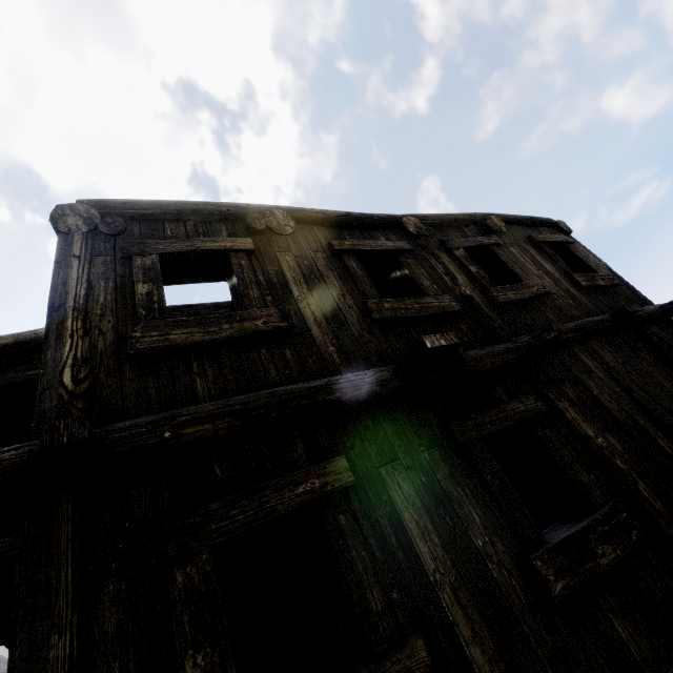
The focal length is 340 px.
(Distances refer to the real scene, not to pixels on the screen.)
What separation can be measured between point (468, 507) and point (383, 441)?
0.84 m

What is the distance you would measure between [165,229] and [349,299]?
2.21m

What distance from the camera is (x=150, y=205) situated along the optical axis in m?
3.81

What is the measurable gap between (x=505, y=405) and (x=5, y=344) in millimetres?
6348

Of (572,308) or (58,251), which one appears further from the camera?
(572,308)

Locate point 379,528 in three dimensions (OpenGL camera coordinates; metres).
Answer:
(0.30, -1.37, -2.40)

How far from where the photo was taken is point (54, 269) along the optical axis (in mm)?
2967

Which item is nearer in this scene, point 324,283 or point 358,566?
point 358,566

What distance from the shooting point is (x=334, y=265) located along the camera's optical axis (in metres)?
4.31

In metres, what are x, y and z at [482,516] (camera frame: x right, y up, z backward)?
(1.17, -1.44, -2.69)

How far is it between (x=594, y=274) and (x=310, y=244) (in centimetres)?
550

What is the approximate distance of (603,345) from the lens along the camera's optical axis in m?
4.90

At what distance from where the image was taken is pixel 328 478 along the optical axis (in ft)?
7.95

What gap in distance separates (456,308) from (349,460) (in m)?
2.57

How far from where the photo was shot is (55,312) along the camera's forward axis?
106 inches

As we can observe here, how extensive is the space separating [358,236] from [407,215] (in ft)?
4.08

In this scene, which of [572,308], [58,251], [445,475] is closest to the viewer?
[445,475]

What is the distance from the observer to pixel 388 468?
2.71m

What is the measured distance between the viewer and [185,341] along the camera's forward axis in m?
2.81

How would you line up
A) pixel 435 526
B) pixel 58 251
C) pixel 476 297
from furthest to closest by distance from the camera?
pixel 476 297 > pixel 58 251 > pixel 435 526

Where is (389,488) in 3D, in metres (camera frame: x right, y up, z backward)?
(0.41, -1.18, -2.61)

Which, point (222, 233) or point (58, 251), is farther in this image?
point (222, 233)

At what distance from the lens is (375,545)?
2.33 m
